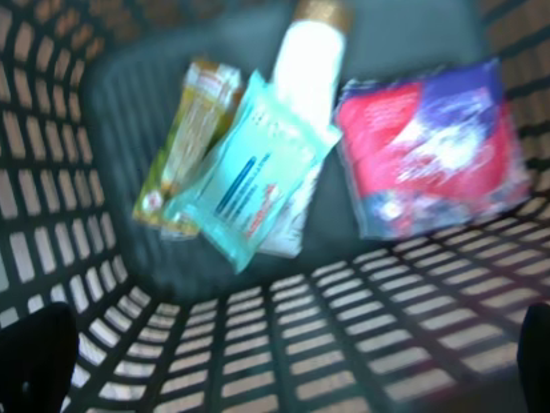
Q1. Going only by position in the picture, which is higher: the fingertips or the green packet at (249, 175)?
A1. the green packet at (249, 175)

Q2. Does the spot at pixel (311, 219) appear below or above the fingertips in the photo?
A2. above

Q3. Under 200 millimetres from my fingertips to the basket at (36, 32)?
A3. no

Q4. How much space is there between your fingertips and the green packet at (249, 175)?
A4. 0.232 metres

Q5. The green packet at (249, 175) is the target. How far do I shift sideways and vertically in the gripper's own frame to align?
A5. 0.031 metres to the left, 0.071 metres down

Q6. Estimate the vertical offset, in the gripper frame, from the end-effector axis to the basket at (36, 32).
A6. 0.033 metres up

